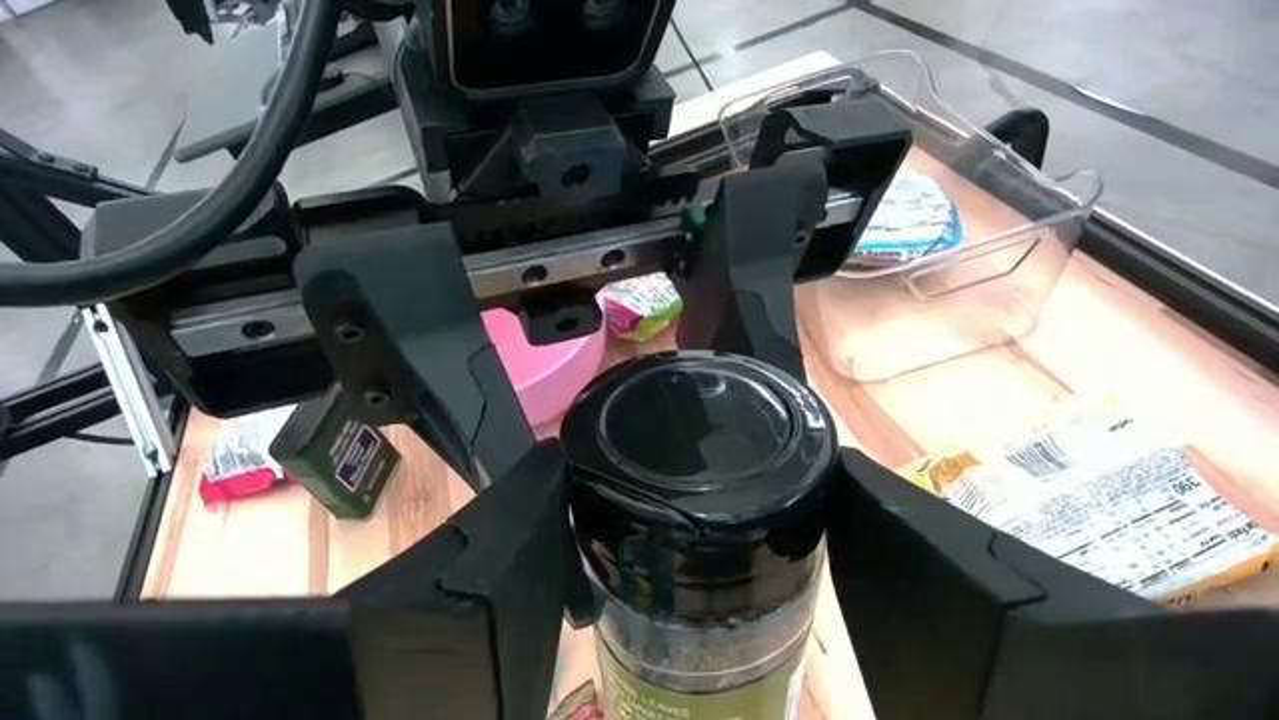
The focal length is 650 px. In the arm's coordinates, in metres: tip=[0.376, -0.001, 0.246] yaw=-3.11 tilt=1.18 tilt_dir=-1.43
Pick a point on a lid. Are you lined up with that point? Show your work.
Lid: at (700, 445)
Going straight down, the gripper lands at: (703, 474)
Gap right in the picture ≈ 0.001 m
Gap up in the picture ≈ -0.003 m
Picture right, in the arm's axes = (cos(yaw), sin(yaw)) = (cos(-3.11), sin(-3.11)) = (-1.000, -0.032)
Picture up, in the arm's axes = (-sin(yaw), cos(yaw)) = (0.032, -1.000)
Move = gap right × picture right + gap up × picture up = 0.001 × (-1.000, -0.032) + (-0.003) × (0.032, -1.000) = (-0.001, 0.003) m
Target = tip + move = (0.376, -0.001) + (-0.001, 0.003) = (0.375, 0.002) m
Length of the move = √((-0.001)² + 0.003²) = 0.003 m
Lined up (within 0.02 m)? 0.003 < 0.02, so yes
